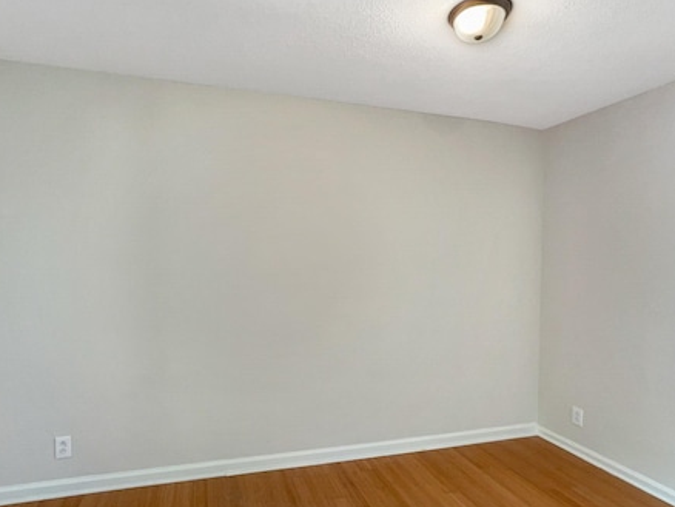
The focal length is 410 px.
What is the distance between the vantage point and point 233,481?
2352 mm

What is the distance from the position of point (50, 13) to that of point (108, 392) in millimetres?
1872

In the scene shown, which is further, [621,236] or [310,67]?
[621,236]

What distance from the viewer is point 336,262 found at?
2659 millimetres

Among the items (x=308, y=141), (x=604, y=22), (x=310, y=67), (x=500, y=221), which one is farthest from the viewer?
(x=500, y=221)

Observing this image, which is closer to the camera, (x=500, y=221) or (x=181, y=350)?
(x=181, y=350)

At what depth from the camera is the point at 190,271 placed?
2354mm

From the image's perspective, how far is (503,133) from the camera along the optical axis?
3.11 m

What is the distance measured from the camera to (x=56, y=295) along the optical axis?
212 centimetres

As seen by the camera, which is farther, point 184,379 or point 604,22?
point 184,379

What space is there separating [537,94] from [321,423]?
2.45 meters

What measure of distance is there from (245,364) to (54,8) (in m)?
1.98

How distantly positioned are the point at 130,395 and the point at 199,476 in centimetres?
65

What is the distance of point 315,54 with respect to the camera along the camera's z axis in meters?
2.07

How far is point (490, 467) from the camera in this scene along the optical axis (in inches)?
103

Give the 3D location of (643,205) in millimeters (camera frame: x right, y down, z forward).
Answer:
(1797, -276, 2522)

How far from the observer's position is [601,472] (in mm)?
2622

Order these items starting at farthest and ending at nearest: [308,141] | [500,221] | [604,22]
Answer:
[500,221]
[308,141]
[604,22]

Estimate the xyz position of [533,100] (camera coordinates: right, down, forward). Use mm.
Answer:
(1223, -952, 2668)

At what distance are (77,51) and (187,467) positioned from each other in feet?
7.69

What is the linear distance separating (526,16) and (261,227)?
5.46ft

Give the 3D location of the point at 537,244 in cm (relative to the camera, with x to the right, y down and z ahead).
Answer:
(151, -6, 320)

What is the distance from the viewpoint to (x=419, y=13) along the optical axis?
68.4 inches
